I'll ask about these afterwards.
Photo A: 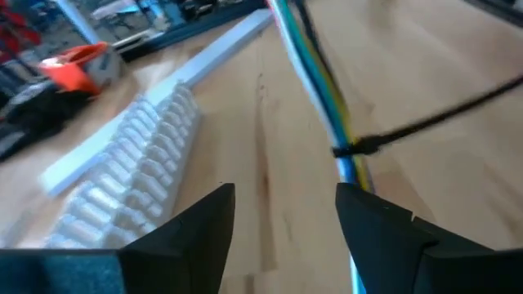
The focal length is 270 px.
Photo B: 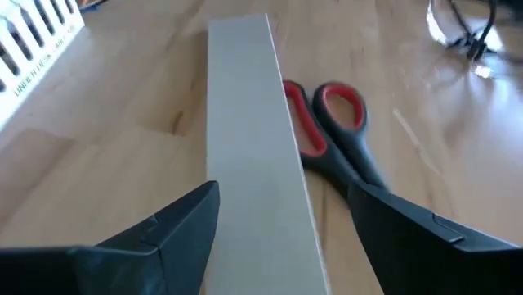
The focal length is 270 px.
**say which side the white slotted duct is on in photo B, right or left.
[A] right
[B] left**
[B]

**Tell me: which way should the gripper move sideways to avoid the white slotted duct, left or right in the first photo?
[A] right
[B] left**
[A]

